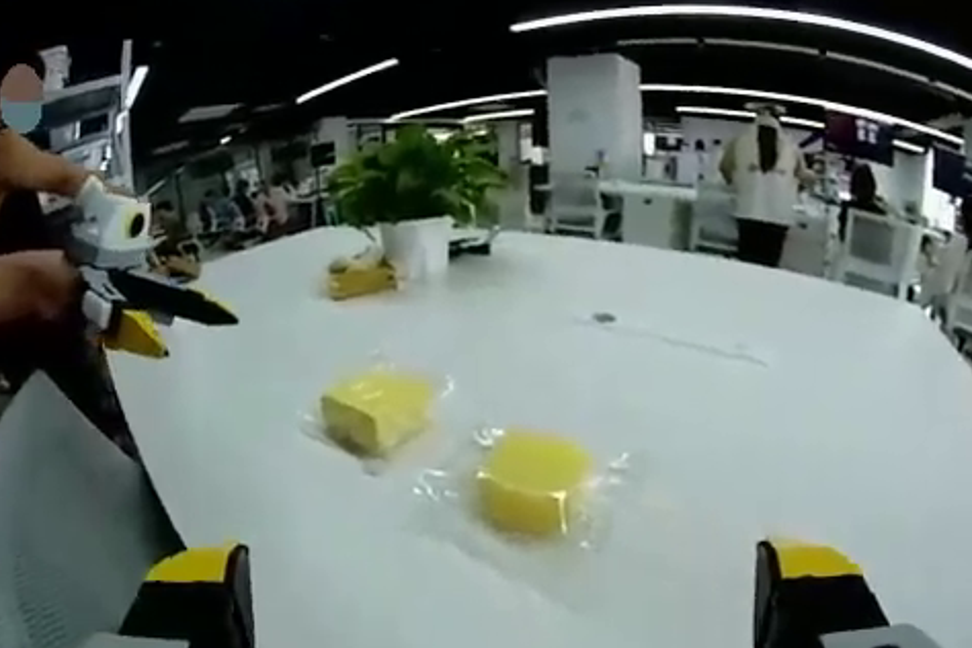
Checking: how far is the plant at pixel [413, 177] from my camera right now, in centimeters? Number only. 75.4
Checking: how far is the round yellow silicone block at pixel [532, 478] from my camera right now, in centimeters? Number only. 28.4
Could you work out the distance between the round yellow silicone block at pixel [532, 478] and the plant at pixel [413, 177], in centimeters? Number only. 65.9
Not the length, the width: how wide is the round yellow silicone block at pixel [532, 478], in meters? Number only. 0.072
